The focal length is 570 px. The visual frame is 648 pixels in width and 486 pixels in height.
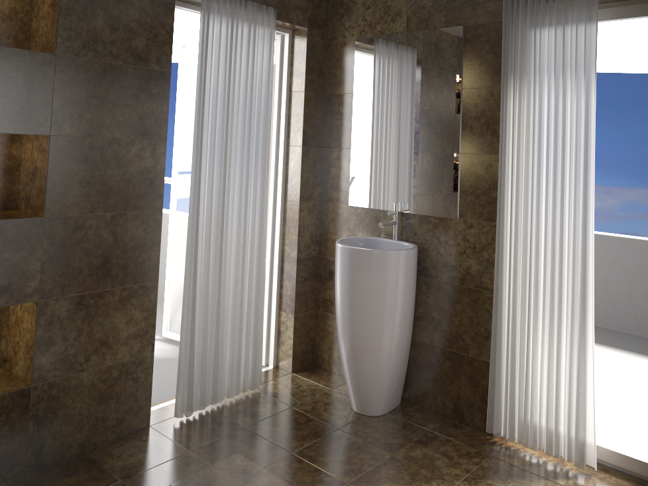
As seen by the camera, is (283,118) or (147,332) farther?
(283,118)

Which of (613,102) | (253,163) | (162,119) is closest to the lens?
(162,119)

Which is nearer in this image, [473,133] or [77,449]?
[77,449]

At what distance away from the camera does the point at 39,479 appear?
2.66 m

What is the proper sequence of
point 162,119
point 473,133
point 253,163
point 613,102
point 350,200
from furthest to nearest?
point 613,102, point 350,200, point 253,163, point 473,133, point 162,119

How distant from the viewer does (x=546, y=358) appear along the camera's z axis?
2.96m

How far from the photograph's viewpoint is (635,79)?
1568cm

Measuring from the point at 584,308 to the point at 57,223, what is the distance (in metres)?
2.41

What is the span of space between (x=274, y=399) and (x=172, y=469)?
0.82 meters

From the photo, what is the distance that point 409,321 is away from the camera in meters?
3.26

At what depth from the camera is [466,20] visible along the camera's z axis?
118 inches

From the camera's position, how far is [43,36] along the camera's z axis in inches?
97.8

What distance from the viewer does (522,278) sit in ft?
9.64

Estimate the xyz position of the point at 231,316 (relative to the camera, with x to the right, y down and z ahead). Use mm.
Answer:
(-515, 393, 3372)

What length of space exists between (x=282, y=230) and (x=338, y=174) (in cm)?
52

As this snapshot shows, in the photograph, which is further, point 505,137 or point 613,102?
point 613,102

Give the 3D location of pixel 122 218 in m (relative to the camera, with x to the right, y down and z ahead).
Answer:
(-0.97, -0.12, 2.81)

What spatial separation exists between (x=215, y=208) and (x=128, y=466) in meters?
1.22

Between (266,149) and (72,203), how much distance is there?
1145mm

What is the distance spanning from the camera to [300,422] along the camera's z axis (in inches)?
128

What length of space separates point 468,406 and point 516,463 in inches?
15.5

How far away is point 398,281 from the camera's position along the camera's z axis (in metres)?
3.13

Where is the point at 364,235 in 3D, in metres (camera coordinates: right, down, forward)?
(0.25, -0.05, 3.64)
